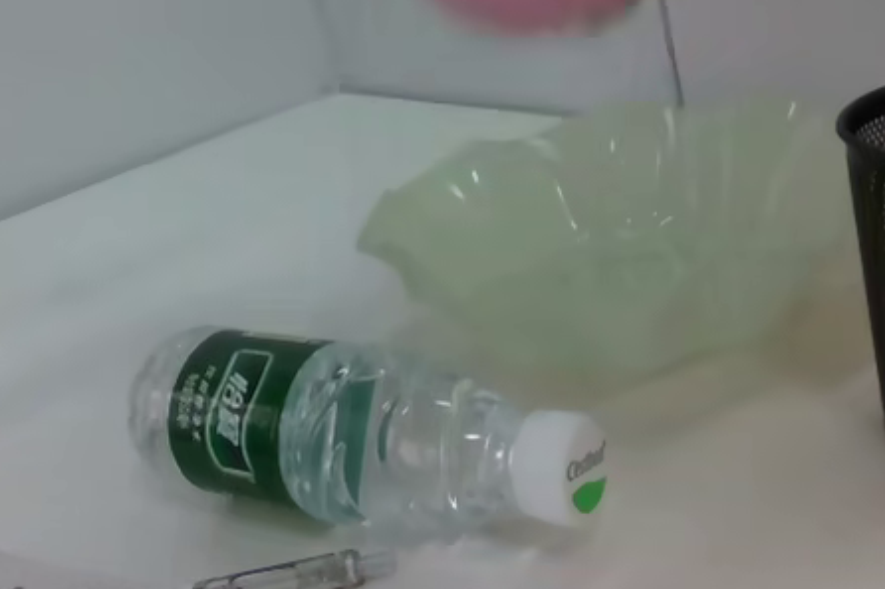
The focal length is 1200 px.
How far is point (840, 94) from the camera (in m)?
0.63
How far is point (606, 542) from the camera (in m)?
0.37
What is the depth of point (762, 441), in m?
0.41
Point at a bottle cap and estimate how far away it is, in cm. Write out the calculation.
Location: (560, 449)
Edges: (558, 411), (558, 524)
Size in the image = 524 - 411 = 113 px
Actual size ≈ 3.2 cm
Depth = focal length × actual size / size in the image = 1200 × 3.2 / 113 = 34.0 cm
